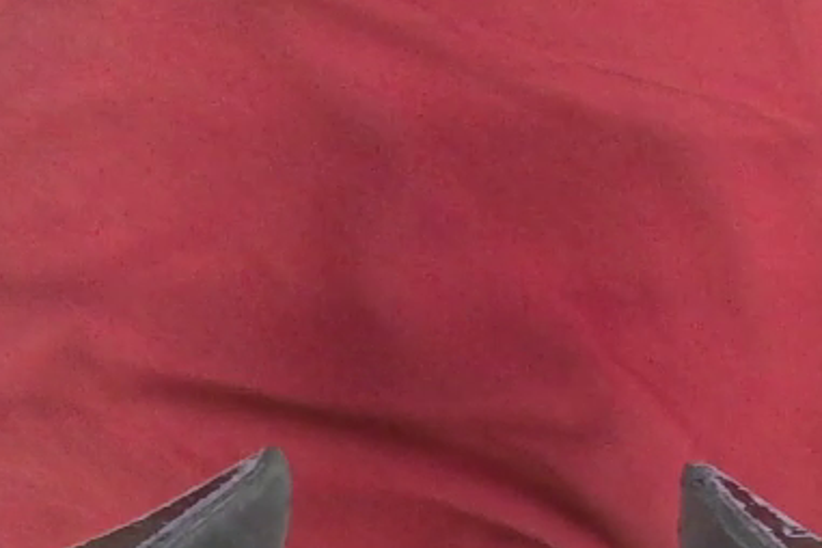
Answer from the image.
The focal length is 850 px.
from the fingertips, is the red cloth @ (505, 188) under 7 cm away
no

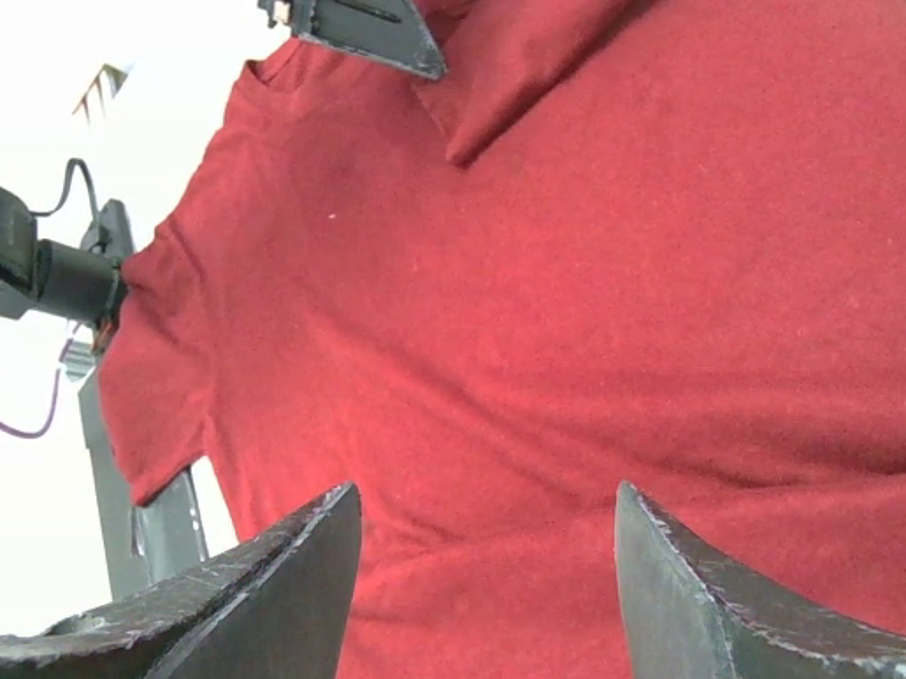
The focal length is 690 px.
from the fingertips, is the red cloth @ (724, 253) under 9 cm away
no

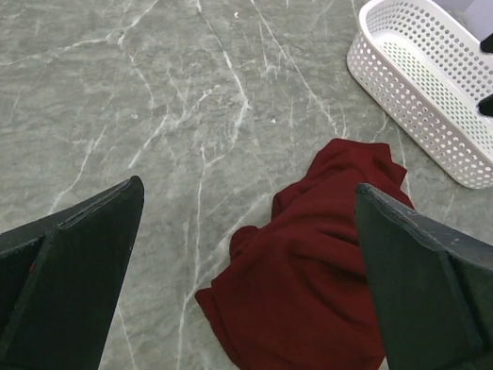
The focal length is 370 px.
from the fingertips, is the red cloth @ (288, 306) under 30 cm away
yes

